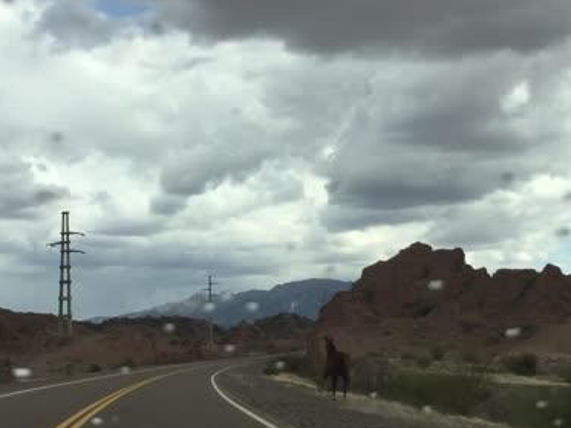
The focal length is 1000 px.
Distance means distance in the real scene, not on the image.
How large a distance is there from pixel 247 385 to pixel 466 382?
345 inches

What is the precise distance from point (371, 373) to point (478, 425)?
836 inches

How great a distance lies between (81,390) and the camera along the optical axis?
32.1 meters

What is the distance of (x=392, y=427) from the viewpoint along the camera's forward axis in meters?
19.6

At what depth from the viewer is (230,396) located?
2910 cm

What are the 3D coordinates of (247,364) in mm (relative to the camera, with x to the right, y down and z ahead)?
(-2751, 10839, 71549)

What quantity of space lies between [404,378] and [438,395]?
4941 millimetres

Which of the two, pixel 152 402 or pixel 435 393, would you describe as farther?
pixel 435 393

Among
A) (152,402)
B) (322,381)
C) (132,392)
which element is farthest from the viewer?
(322,381)

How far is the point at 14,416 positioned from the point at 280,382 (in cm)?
2291

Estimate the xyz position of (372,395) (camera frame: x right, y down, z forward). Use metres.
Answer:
(3.05, 6.35, 34.94)

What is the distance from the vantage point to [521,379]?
152ft

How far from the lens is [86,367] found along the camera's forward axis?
7698 cm

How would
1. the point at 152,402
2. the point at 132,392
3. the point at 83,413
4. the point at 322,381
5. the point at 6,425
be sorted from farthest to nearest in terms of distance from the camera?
the point at 322,381 > the point at 132,392 > the point at 152,402 > the point at 83,413 > the point at 6,425

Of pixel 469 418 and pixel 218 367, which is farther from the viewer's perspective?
pixel 218 367

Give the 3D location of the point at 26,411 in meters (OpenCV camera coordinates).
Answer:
(-5.57, 4.27, 21.36)

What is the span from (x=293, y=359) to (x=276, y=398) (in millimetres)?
36580

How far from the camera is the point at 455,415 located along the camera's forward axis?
1082 inches

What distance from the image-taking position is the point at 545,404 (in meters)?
27.2

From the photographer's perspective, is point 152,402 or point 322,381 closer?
point 152,402

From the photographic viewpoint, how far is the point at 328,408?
2457 cm

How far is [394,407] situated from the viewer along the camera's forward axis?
88.2ft

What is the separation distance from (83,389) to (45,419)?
14.3 meters
